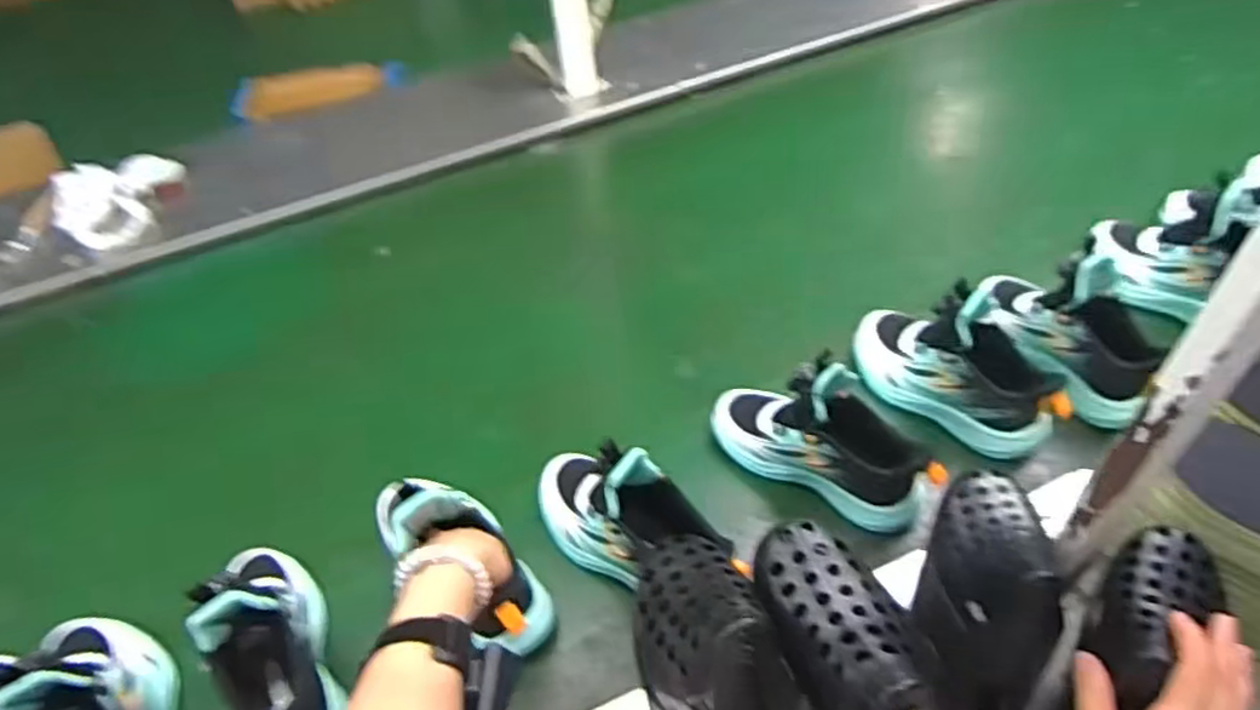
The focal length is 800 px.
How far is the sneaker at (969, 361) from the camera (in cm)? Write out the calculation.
Edge pixels: (859, 321), (1053, 429)
Real size across the line of sight ≈ 21.0 cm
Size in the image = √((1053 - 859)² + (429 - 321)²) = 222 px
Distance from the camera = focal length · real size / size in the image = 800 · 21.0 / 222 = 75.7 cm
